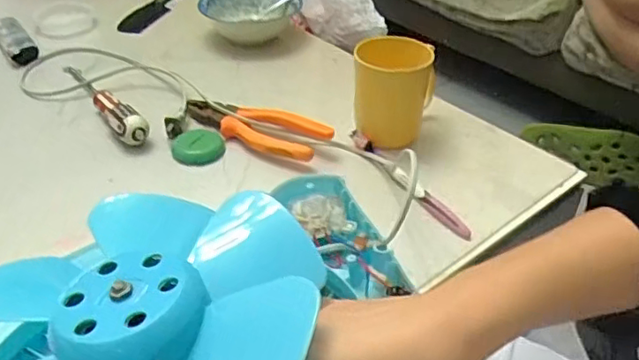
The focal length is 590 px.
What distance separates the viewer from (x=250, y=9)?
946 mm

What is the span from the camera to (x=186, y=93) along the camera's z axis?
0.746 metres

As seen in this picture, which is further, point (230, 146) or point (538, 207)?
point (230, 146)

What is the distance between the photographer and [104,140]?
2.238ft

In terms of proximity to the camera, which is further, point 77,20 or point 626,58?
point 626,58

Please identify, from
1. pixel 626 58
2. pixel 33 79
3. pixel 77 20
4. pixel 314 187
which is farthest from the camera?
pixel 626 58

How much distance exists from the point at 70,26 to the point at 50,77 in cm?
16.7

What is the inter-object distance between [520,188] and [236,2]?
0.549m

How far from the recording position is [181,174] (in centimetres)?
65.2

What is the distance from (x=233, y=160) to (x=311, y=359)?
1.246 feet

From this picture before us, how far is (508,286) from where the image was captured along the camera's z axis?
1.004ft

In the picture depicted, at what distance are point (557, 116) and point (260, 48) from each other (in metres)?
0.917

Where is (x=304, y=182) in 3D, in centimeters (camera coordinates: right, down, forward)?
(-1.3, 0.2, 53.8)

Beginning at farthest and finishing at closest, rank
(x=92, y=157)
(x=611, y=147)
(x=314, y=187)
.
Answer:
1. (x=611, y=147)
2. (x=92, y=157)
3. (x=314, y=187)

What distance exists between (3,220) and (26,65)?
1.062 feet

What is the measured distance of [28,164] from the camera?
0.653 meters

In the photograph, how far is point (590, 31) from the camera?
122.0 centimetres

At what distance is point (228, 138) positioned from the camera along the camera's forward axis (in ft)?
2.247

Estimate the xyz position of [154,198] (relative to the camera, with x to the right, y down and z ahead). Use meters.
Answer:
(-0.117, 0.014, 0.424)

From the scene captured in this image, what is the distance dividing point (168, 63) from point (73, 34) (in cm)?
20.0

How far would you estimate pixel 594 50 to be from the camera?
123.2 centimetres

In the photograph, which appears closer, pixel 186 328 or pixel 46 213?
pixel 186 328

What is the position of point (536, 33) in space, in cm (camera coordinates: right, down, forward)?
(50.4, -34.0, 138.4)
